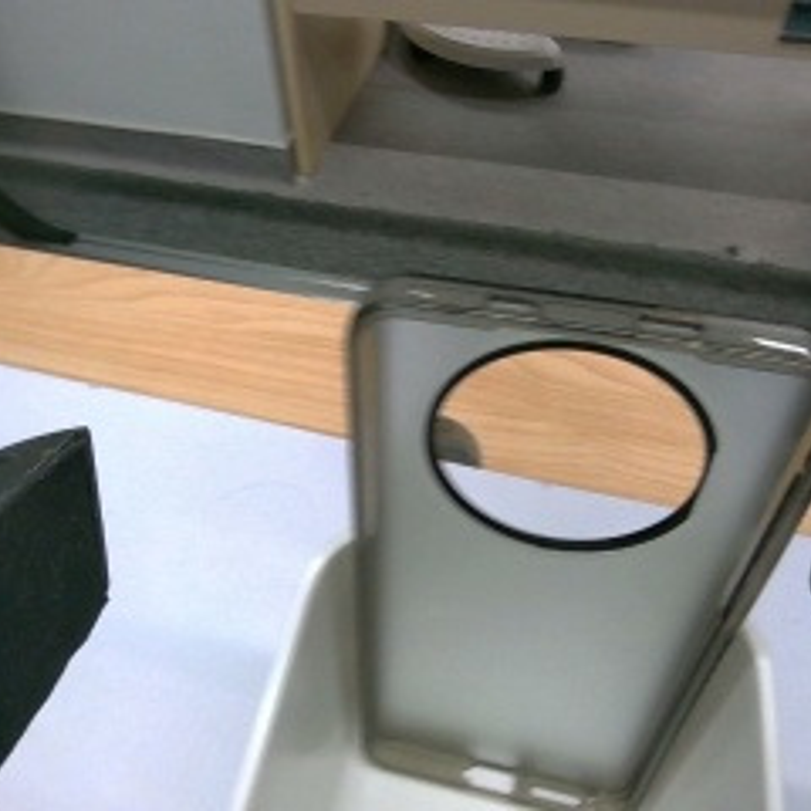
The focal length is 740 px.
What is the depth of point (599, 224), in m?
1.40
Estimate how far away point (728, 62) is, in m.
1.77
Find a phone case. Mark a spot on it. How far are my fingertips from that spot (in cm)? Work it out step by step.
Where the fingertips would meet: at (448, 448), depth ≈ 11.2 cm
Phone case: at (542, 640), depth ≈ 17.0 cm
Ahead = object depth - fingertip depth = 17.0 - 11.2 = 5.8 cm
Right of the fingertips ≈ 2.6 cm
Down from the fingertips ≈ 4.8 cm
Distance = √(ahead² + right² + down²) = √(5.8² + 2.6² + 4.8²) = 8.0 cm
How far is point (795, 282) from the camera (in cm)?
128.2
